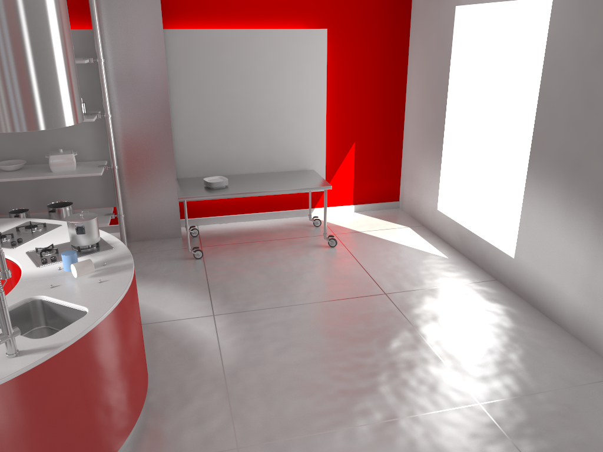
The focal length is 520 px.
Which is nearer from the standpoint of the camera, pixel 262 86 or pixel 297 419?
pixel 297 419

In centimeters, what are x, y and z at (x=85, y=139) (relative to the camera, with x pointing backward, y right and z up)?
(-536, -222, 89)

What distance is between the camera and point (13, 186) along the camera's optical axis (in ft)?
17.5

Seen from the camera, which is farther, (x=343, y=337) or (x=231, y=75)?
(x=231, y=75)

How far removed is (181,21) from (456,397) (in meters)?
4.49

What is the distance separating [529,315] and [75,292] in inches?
134

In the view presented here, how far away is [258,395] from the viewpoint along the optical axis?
3.31 m

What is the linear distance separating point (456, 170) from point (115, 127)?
143 inches

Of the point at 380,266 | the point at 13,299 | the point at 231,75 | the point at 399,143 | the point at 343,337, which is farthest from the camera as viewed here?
the point at 399,143

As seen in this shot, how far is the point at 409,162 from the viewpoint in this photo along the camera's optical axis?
6.43 metres

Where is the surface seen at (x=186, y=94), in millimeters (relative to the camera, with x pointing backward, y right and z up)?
(-5450, -1195, 1374)

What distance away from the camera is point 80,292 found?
9.03 feet

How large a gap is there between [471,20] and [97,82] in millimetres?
3781

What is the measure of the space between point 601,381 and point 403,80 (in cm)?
405

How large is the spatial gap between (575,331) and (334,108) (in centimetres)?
356

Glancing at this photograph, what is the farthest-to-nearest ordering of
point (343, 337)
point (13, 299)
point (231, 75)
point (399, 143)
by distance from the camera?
point (399, 143)
point (231, 75)
point (343, 337)
point (13, 299)

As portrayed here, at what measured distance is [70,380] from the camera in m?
2.35

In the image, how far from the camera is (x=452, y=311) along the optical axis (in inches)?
170

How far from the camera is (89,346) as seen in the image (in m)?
2.45

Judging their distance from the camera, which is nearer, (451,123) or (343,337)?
(343,337)

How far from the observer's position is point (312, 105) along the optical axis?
581 centimetres

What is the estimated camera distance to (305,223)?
20.6 ft

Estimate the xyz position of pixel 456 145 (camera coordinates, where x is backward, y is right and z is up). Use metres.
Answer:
(-5.63, 1.67, 0.87)
